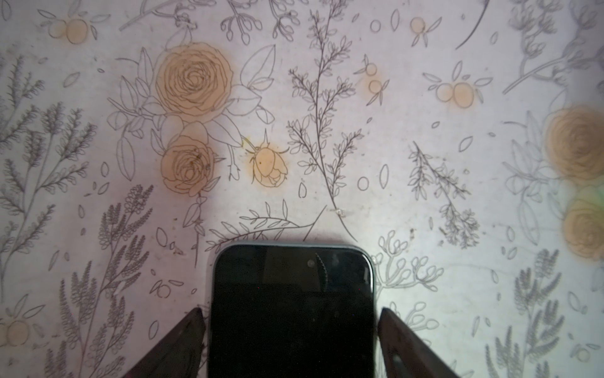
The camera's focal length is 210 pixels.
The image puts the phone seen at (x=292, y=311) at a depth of 94 mm.
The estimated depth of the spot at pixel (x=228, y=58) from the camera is 110 mm.
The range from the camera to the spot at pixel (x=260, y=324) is 94 mm.
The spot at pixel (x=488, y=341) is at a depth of 101 mm.
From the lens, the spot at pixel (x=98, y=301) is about 99 mm away.
